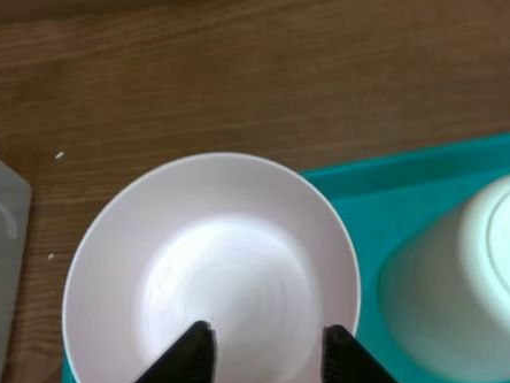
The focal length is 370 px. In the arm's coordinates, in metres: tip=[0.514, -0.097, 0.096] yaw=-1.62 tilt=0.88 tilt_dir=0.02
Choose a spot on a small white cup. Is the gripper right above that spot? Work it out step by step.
Small white cup: pixel (507, 289)
Where the gripper would land: (281, 355)
Gap right in the image ≈ 0.067 m
Gap up in the image ≈ 0.014 m
Image right, in the arm's axes = (cos(yaw), sin(yaw)) = (cos(-1.62), sin(-1.62)) = (-0.049, -0.999)
Image up, in the arm's axes = (-sin(yaw), cos(yaw)) = (0.999, -0.049)
Move = gap right * image right + gap up * image up = 0.067 * (-0.049, -0.999) + 0.014 * (0.999, -0.049) = (0.011, -0.068) m
Goal = tip + move = (0.514, -0.097) + (0.011, -0.068) = (0.525, -0.165) m
Distance to move = sqrt(0.011^2 + (-0.068)^2) = 0.069 m
Lined up (within 0.02 m)? 0.069 >= 0.02, so no
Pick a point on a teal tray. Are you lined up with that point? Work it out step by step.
Teal tray: pixel (392, 191)
Where the gripper would land: (281, 355)
Gap right in the image ≈ 0.062 m
Gap up in the image ≈ 0.087 m
Image right, in the arm's axes = (cos(yaw), sin(yaw)) = (cos(-1.62), sin(-1.62)) = (-0.049, -0.999)
Image up, in the arm's axes = (-sin(yaw), cos(yaw)) = (0.999, -0.049)
Move = gap right * image right + gap up * image up = 0.062 * (-0.049, -0.999) + 0.087 * (0.999, -0.049) = (0.084, -0.066) m
Goal = tip + move = (0.514, -0.097) + (0.084, -0.066) = (0.598, -0.163) m
Distance to move = sqrt(0.084^2 + (-0.066)^2) = 0.107 m
Lined up (within 0.02 m)? 0.107 >= 0.02, so no
